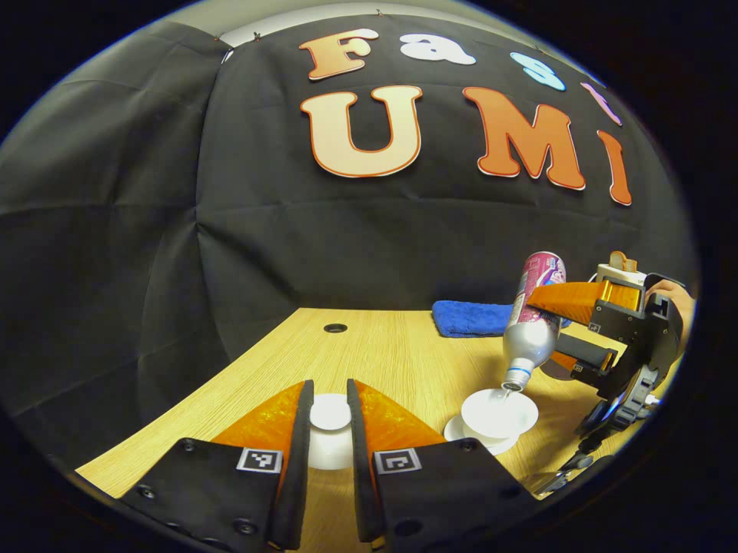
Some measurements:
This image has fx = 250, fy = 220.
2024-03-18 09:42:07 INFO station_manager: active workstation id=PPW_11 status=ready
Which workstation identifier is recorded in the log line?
PPW_11
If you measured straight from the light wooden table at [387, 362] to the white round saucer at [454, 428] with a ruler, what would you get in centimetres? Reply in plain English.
The actual distance between the light wooden table at [387, 362] and the white round saucer at [454, 428] is close to 22.7 cm.
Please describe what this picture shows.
The picture shows a gripper with orange fingers holding a white object in the foreground, while a second gripper tilts a bottle over a white cup on a wooden table, with large decorative letters on a black curtain behind.
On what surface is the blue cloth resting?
On the wooden table
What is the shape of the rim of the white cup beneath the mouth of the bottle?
The rim of the cup is round.
